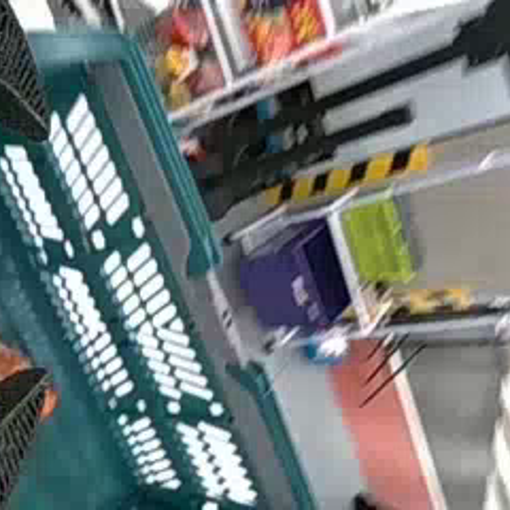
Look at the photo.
the basket at 379,249 length estimate: 0.3 metres
the basket at 379,249 width: 0.2 metres
distance camera to the basket at 379,249: 1.8 metres
